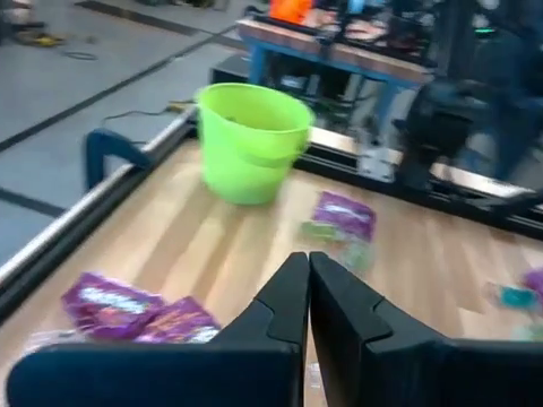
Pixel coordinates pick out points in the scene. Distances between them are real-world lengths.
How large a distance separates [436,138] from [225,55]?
12.816 ft

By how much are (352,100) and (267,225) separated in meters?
2.485

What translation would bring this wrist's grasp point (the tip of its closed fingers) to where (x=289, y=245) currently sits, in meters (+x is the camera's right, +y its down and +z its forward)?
(0.009, 0.031, 0.329)

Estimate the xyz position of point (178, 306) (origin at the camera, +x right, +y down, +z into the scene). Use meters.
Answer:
(-0.085, 0.095, 0.335)

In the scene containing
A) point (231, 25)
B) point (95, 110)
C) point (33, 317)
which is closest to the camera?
point (33, 317)

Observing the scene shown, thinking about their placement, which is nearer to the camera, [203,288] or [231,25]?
[203,288]

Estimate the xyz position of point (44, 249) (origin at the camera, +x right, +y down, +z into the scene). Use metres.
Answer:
(-0.213, 0.043, 0.345)

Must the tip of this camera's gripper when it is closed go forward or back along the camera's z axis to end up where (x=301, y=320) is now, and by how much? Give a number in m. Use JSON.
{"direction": "back", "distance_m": 0.044}

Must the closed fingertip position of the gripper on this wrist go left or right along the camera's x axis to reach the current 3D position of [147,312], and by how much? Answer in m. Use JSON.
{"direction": "left", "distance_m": 0.120}

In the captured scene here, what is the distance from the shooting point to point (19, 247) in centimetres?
141.0

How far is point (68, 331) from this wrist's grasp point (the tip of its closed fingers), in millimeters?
269

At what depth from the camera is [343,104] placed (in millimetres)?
2762

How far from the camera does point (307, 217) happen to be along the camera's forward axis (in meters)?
0.490

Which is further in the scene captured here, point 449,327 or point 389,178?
point 389,178

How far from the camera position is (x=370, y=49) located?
5.076ft

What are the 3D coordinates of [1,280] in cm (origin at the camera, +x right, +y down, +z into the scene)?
(-22.6, 6.5, 30.7)

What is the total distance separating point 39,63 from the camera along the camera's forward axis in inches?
114.51

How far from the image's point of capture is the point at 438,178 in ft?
1.988

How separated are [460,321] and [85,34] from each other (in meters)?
4.293

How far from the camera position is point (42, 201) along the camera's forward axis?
1649 mm

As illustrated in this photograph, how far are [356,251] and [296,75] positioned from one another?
2377mm

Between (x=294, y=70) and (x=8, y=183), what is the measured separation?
1855 millimetres

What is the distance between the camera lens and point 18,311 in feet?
0.998

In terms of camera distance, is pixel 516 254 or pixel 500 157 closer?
pixel 500 157

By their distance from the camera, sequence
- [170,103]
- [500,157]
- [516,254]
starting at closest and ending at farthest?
[500,157], [516,254], [170,103]

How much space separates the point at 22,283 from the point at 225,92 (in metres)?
0.329

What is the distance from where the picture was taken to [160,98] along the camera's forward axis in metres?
2.834
